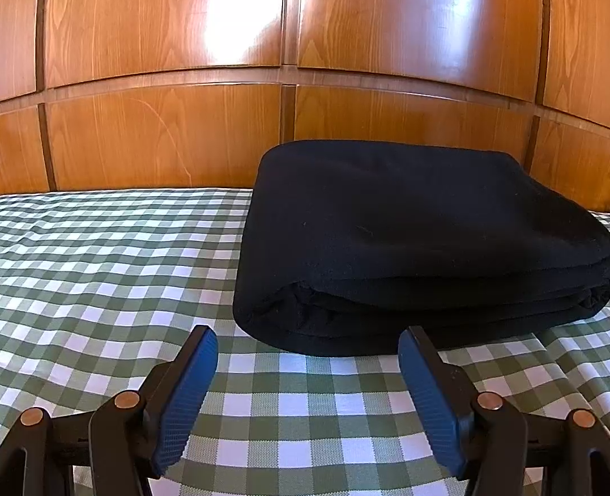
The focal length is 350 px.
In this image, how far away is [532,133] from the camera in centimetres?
43.3

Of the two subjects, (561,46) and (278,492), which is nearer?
(278,492)

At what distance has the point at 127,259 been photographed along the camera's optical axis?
0.955 ft

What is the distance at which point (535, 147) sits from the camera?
1.456ft

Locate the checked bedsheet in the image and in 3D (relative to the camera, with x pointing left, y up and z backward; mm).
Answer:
(49,272), at (241, -25, -265)

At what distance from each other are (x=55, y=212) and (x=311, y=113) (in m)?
0.36

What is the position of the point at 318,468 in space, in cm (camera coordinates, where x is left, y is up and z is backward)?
(-0.6, -10.5, -14.3)

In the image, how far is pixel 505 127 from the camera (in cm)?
42.8

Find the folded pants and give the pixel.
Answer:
(423,249)

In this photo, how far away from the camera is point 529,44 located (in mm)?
363

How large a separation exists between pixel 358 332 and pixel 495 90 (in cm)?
41.3

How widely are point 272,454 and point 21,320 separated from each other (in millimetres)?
224

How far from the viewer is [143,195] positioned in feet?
1.37

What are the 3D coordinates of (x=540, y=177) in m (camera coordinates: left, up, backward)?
(-0.385, 0.111, -0.468)

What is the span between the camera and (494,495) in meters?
0.04

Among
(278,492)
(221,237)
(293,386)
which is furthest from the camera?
(221,237)

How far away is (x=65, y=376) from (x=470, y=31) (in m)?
0.56

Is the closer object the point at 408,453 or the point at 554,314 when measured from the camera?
the point at 408,453

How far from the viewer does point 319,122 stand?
430mm
